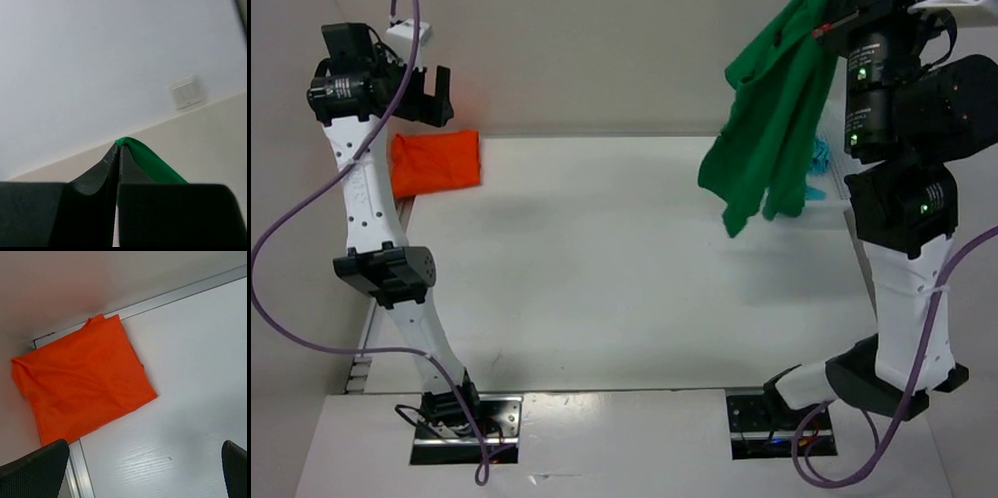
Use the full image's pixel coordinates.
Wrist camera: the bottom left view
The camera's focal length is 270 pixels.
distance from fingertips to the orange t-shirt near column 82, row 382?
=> 36.2 cm
